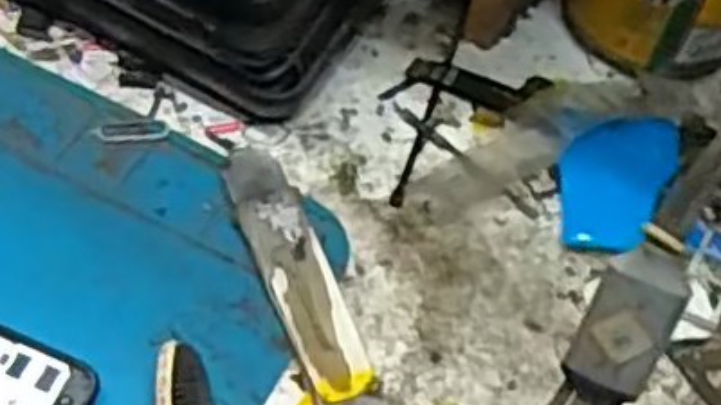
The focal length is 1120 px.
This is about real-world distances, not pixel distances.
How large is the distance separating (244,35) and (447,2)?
0.323 ft

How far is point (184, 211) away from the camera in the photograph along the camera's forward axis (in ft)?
1.191

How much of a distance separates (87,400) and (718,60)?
9.95 inches

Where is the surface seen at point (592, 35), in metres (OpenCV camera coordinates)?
(0.083, -0.060, 0.420)

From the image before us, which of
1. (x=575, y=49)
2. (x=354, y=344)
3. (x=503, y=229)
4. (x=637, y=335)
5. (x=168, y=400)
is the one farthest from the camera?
(x=575, y=49)

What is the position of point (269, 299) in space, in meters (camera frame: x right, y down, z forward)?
(-0.028, 0.030, 0.347)

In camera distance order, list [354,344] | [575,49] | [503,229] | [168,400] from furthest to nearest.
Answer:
[575,49]
[503,229]
[354,344]
[168,400]

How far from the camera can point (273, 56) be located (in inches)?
14.61

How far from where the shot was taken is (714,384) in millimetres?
354

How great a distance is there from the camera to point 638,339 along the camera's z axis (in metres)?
0.224

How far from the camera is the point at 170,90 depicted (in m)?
0.393

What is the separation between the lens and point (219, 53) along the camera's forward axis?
37.0cm

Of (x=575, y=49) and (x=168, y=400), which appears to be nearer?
(x=168, y=400)

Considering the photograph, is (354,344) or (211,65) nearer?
(354,344)

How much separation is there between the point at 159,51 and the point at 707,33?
0.189m

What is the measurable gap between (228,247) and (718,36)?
186 mm

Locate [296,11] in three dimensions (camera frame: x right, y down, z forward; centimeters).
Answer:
(-2.1, -6.2, 36.4)

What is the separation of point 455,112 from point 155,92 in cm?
10.6

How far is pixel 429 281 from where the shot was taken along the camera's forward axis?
0.362 metres

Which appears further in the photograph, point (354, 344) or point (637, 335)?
point (354, 344)

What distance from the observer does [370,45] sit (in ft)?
1.378

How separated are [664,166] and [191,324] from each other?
174 mm

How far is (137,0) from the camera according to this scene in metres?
0.374
